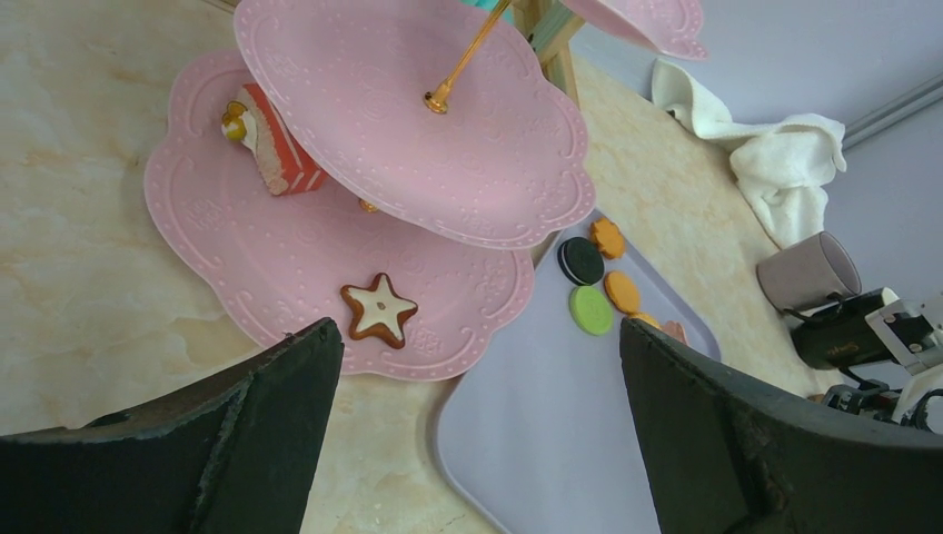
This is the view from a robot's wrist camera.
Operator: The green round at 591,308 or the lilac plastic tray at 538,455: which is farther from the fingertips of the gripper?
Robot: green round
Operator: quick one: in the image, would the black round at 577,253 go down or up to get to the lilac plastic tray at 538,455?
Robot: down
Operator: Tell me: which way should the gripper move sideways to line up with the black round at 577,253, left or right?
Robot: right
